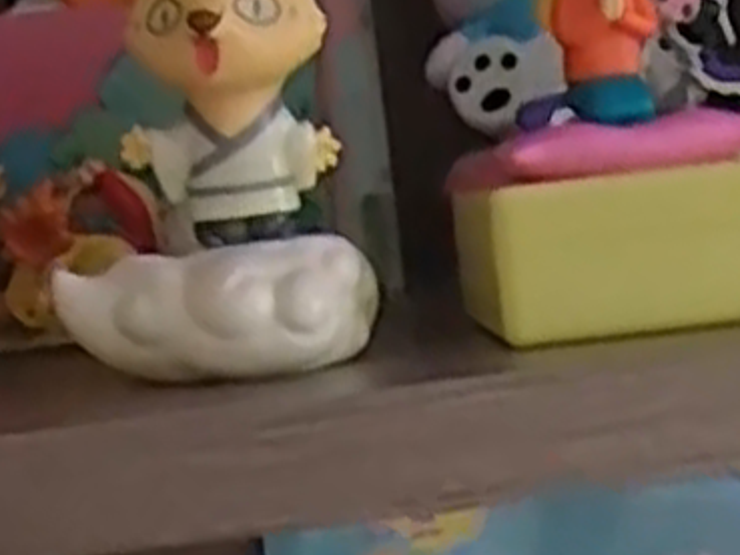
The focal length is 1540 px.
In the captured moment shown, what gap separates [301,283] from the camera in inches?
9.28

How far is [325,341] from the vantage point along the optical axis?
0.236m

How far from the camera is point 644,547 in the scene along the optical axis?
1.654ft

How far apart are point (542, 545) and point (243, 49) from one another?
30.2cm

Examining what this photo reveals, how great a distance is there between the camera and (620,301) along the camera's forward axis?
0.241 meters

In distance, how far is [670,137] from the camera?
9.87 inches

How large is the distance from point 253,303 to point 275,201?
2.1 cm

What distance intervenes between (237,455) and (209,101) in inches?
2.32

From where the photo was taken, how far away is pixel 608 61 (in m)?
0.261

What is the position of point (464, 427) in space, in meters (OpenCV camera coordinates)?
(0.013, 0.021, 0.216)

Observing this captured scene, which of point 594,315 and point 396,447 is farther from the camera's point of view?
point 594,315

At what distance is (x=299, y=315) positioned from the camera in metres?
0.232

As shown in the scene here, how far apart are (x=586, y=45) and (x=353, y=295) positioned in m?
0.059

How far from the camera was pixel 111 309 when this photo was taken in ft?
0.782

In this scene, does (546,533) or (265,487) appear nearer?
(265,487)

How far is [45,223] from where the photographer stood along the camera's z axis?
1.069ft

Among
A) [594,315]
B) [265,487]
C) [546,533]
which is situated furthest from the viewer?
[546,533]

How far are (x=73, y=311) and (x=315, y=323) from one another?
39mm

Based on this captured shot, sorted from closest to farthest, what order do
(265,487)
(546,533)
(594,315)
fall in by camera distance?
(265,487) → (594,315) → (546,533)

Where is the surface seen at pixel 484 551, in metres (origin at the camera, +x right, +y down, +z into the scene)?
(0.036, 0.088, 0.493)

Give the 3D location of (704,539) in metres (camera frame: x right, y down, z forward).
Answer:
(0.108, 0.085, 0.504)

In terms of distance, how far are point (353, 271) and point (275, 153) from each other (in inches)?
0.90

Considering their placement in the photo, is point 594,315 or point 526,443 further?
point 594,315
